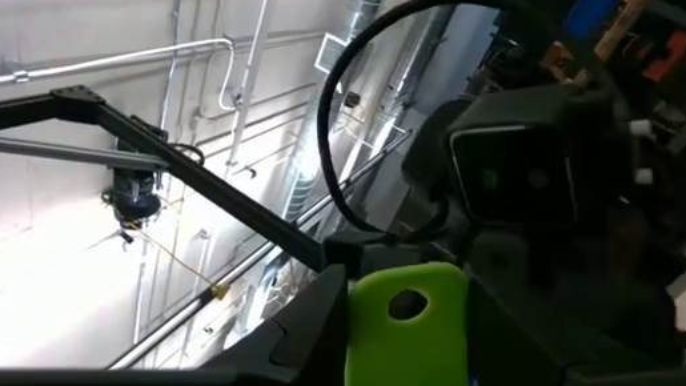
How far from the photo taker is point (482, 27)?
4.614 metres

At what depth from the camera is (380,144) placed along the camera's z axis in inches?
210.85

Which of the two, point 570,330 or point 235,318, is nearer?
point 570,330

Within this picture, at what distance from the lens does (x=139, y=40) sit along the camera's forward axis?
2.527m

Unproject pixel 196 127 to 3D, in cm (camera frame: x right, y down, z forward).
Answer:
(-113.4, -50.9, 338.7)

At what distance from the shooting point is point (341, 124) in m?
4.920

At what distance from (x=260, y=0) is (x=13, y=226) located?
2194 mm

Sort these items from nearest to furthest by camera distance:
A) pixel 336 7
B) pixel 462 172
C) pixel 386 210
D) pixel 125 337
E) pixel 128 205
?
pixel 462 172 → pixel 128 205 → pixel 125 337 → pixel 336 7 → pixel 386 210

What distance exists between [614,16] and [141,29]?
2655 mm

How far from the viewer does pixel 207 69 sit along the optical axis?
10.407ft

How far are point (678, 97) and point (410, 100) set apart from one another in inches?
119.22

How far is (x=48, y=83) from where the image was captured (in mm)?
2153

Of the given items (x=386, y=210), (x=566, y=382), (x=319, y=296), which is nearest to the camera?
(x=566, y=382)

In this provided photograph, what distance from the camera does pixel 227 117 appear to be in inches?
143.41

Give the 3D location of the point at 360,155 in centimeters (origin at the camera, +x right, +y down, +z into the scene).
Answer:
(21.9, -47.0, 540.3)

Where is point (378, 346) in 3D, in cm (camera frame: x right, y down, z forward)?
(0.8, 3.4, 9.4)

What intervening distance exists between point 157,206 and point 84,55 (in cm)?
112.5

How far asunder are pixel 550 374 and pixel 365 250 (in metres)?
0.134

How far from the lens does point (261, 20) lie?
10.414 feet

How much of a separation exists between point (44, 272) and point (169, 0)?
186.7 centimetres

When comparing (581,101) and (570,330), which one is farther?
(581,101)

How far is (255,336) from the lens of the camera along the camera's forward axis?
2.65 inches

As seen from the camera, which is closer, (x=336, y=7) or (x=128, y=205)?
(x=128, y=205)
